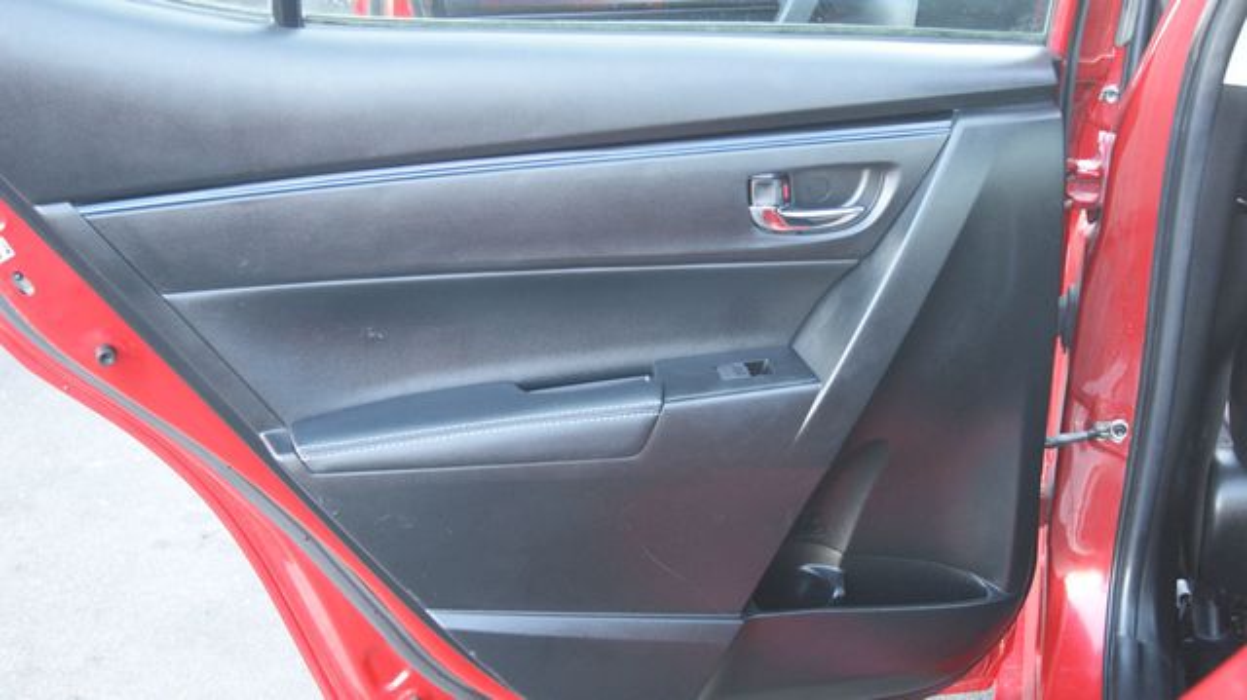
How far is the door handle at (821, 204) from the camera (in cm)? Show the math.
Opposite edges: (748, 207), (874, 194)
Real size ≈ 10.0 cm
Size in pixels = √((874 − 748)² + (207 − 194)²) = 127 px
Focal length ≈ 1490 px
Distance from the camera = focal length × real size / size in pixels = 1490 × 10.0 / 127 = 117.3 cm
